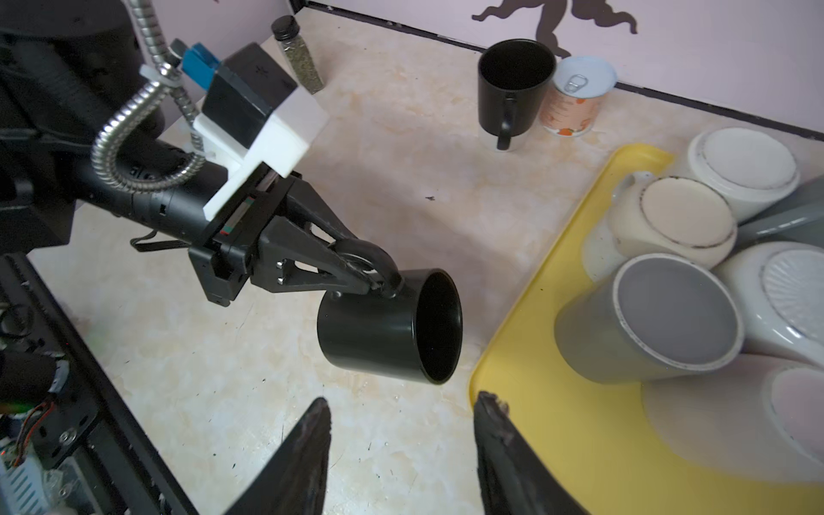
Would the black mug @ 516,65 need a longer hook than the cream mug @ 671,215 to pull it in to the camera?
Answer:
Yes.
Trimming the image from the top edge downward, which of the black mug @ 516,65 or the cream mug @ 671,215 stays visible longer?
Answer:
The cream mug.
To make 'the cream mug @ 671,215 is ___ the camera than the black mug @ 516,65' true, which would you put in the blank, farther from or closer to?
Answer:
Closer to.
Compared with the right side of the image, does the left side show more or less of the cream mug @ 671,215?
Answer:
Less.
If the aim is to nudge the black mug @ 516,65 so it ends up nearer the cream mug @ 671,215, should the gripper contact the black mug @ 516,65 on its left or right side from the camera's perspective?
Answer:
Left.
